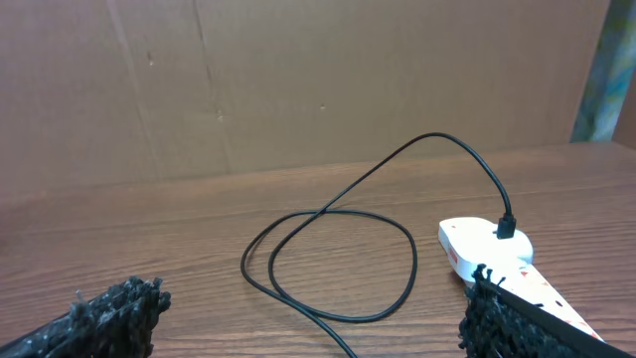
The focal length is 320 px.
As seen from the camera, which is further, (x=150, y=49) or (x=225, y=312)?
(x=150, y=49)

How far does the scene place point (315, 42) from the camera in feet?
1.795

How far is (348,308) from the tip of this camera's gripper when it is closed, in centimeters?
24.4

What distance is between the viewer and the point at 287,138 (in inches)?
24.42

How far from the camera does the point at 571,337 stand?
0.201ft

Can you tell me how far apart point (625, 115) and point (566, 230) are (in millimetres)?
364

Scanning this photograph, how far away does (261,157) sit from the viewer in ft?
2.086

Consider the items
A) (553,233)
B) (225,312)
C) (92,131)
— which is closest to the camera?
(225,312)

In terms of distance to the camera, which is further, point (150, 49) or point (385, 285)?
point (150, 49)

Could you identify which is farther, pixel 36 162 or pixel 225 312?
pixel 36 162

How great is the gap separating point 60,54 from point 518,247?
2.406ft

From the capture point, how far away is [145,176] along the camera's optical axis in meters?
0.652

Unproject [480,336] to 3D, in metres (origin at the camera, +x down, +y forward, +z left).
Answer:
(0.044, 0.089, -0.046)

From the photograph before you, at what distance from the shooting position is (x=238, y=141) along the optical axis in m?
0.623

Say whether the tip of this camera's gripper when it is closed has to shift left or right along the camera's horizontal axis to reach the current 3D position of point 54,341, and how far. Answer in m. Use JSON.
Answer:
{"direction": "left", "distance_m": 0.048}

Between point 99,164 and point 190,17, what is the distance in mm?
345

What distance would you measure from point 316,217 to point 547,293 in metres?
0.281

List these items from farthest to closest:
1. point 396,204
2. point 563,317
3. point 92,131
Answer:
point 92,131
point 396,204
point 563,317

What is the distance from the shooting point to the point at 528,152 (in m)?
0.600

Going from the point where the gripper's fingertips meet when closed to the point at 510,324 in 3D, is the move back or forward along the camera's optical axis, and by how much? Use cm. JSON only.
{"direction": "back", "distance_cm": 1.9}

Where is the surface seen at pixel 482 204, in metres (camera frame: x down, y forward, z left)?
(0.038, 0.458, -0.239)

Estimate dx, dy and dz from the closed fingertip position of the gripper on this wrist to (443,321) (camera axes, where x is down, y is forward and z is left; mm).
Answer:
(97, 198, -118)

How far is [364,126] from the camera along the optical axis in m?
0.611

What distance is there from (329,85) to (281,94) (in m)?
0.088

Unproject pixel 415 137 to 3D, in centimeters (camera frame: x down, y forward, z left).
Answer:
(-7.6, 61.9, -19.3)

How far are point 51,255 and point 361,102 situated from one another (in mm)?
538

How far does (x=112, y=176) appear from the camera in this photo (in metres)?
0.651
